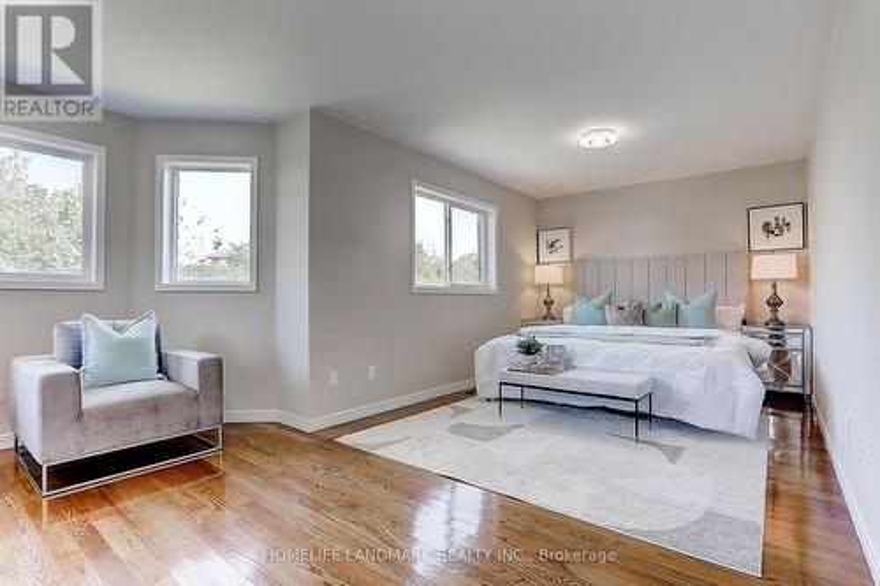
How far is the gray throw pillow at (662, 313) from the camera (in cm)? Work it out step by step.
Endpoints: (644, 313), (677, 313)
Physical span ≈ 34.2 cm
Span in the image = 677 − 644 = 33 px
Focal length ≈ 450 px
Distance = focal length × physical span ÷ span in the image = 450 × 34.2 ÷ 33 = 466.4 cm
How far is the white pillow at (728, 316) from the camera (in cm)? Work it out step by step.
Endpoints: (715, 315), (744, 315)
Physical span ≈ 30.3 cm
Span in the image = 744 − 715 = 29 px
Distance = focal length × physical span ÷ span in the image = 450 × 30.3 ÷ 29 = 470.2 cm
